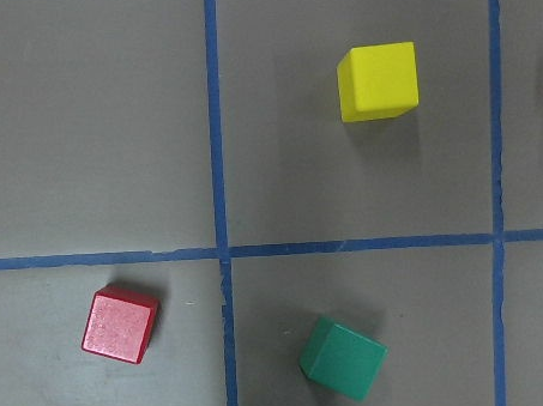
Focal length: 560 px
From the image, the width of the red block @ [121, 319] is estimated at 50 mm.
